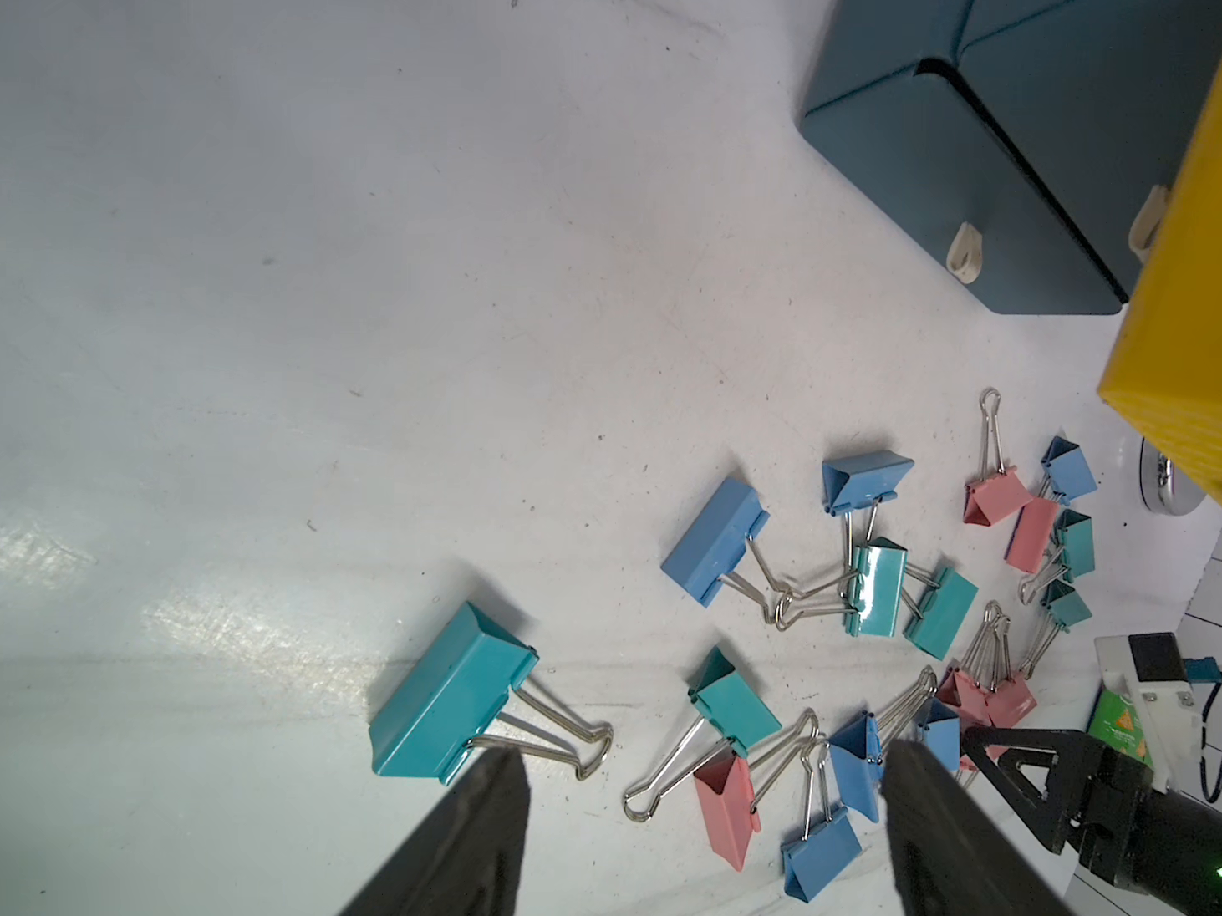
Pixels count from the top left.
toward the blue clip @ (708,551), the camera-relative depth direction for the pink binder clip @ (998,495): closer
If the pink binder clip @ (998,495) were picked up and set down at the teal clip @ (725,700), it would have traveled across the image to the left.
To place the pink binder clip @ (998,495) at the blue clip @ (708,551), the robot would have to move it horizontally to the left in the image.
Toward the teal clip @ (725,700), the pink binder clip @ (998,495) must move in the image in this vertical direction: down.
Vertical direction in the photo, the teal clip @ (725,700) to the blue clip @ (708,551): up.
